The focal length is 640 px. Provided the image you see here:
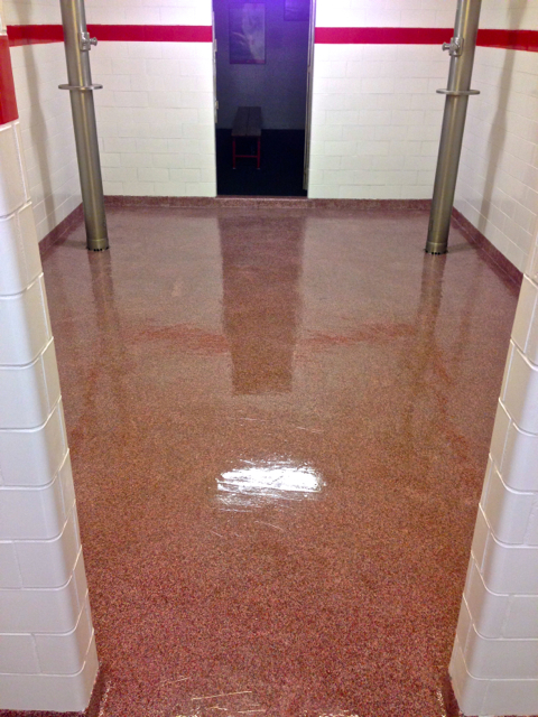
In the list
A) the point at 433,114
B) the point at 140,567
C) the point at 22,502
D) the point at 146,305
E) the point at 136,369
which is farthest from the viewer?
the point at 433,114

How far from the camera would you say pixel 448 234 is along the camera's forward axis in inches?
219

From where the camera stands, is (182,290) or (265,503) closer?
(265,503)

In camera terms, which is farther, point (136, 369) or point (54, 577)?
point (136, 369)

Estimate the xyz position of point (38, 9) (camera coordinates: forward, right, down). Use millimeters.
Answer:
(4891, -1765, -2675)

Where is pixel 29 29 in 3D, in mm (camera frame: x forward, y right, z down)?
(4699, -1762, -2422)

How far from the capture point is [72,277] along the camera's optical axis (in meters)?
4.62

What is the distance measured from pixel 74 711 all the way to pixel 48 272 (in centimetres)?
358

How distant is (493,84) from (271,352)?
3.22m

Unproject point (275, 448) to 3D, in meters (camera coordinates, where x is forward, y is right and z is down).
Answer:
(2.74, 0.03, 0.39)

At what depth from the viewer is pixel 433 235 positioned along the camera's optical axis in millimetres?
5164

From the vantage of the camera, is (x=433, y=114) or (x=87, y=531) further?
(x=433, y=114)

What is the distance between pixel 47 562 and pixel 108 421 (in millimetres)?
1519

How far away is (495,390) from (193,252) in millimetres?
2830

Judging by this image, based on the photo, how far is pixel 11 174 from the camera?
1139mm

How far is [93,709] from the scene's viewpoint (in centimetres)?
166

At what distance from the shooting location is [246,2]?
396 inches

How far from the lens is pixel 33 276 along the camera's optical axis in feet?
4.04

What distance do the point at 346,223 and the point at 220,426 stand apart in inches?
144

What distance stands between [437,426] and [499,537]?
5.06 ft

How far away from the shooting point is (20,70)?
4570mm

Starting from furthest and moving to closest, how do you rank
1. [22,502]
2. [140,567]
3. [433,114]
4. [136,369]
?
1. [433,114]
2. [136,369]
3. [140,567]
4. [22,502]

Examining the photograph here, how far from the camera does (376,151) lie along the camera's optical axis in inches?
246
